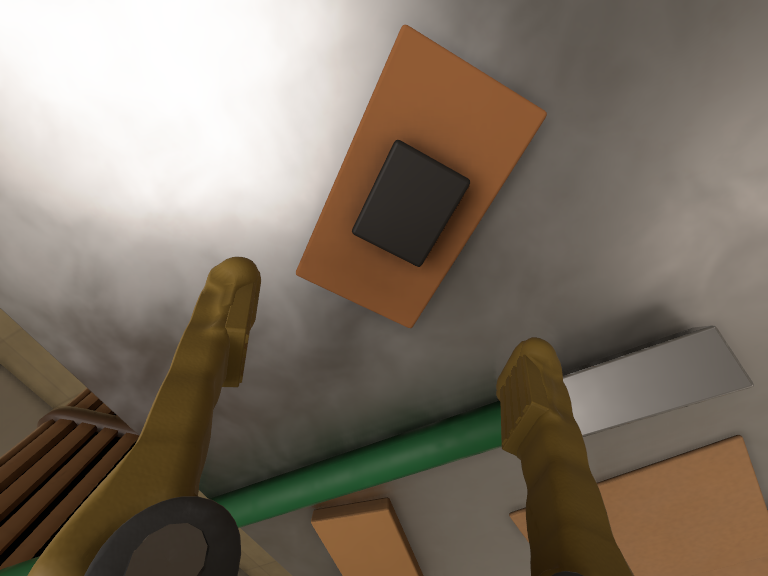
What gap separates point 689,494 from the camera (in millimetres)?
264

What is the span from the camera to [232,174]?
18.5 centimetres

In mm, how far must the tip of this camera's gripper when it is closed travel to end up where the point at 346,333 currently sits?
93

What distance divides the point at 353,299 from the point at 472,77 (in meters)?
0.114

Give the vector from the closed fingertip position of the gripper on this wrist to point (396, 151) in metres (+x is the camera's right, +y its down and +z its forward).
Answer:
(0.004, -0.071, 0.001)

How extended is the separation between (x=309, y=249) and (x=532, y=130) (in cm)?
11.5

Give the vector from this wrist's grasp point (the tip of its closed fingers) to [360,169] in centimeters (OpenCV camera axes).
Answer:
(-1.2, -7.0, 1.8)

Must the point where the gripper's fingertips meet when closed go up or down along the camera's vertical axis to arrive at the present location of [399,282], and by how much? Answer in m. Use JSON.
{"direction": "up", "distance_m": 0.019}

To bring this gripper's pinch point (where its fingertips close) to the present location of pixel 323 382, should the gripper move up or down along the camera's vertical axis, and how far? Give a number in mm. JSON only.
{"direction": "down", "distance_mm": 51}

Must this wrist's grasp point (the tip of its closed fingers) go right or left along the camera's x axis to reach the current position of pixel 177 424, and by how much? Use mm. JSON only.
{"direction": "left", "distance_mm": 41}

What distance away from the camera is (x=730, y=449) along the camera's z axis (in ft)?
0.803

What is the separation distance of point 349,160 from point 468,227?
6.4cm

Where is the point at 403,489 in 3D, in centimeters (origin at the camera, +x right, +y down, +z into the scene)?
(1.6, 16.8, 28.1)

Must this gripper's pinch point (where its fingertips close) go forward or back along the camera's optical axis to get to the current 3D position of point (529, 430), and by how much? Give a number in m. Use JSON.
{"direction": "back", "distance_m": 0.031}

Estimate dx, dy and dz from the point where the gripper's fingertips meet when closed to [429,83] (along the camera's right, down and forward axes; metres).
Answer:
(0.018, -0.100, 0.004)

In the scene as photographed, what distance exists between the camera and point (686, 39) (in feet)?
0.504

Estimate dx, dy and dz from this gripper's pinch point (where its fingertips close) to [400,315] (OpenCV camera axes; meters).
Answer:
(0.008, -0.001, 0.047)

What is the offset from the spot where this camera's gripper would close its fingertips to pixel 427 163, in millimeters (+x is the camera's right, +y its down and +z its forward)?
(16, -67, 2)

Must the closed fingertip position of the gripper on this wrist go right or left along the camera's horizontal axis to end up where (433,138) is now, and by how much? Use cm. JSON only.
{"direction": "right", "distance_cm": 2.0}

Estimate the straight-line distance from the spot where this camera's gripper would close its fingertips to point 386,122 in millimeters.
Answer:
88
